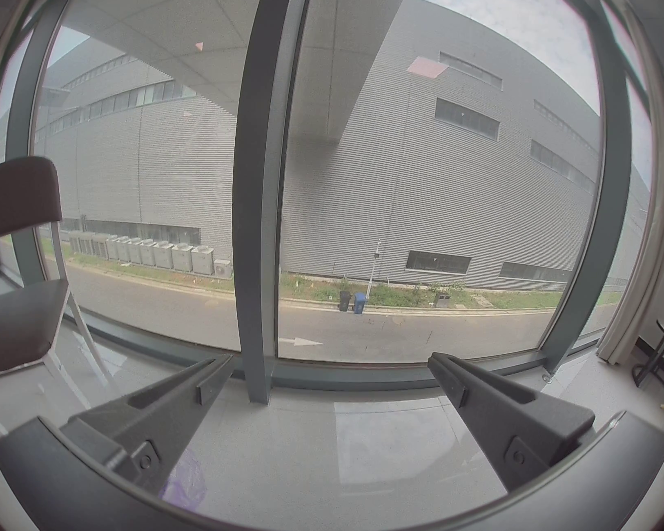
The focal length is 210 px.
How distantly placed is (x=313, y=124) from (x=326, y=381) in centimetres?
78.5

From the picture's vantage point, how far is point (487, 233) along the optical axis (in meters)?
0.565

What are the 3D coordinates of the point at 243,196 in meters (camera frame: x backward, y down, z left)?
(-0.373, -0.130, 0.170)

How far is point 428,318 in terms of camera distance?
685 mm

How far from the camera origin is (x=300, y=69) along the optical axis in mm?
381

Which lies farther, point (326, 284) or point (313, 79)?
point (326, 284)

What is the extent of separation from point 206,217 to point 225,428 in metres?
0.643

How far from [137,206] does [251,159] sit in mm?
502

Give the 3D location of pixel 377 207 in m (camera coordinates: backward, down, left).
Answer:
(-0.534, -0.148, -0.118)

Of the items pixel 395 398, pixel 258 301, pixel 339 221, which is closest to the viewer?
pixel 258 301

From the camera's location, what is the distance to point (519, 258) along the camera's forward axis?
60.2cm

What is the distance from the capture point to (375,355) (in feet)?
2.442

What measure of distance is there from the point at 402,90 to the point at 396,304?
0.606 m

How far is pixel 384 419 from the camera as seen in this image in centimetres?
61.9

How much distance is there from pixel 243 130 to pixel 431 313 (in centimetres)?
73.3

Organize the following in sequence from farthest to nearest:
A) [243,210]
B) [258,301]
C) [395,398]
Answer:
[395,398] → [258,301] → [243,210]

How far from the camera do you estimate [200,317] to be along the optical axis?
26.72 inches

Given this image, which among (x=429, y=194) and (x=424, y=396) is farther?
(x=424, y=396)

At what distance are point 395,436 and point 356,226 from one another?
2.187ft

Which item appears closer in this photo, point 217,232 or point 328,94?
point 328,94

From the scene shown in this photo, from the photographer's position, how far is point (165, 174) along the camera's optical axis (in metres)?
0.475

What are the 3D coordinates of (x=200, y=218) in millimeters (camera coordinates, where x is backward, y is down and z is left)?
(-531, -130, 372)

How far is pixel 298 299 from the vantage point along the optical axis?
649mm
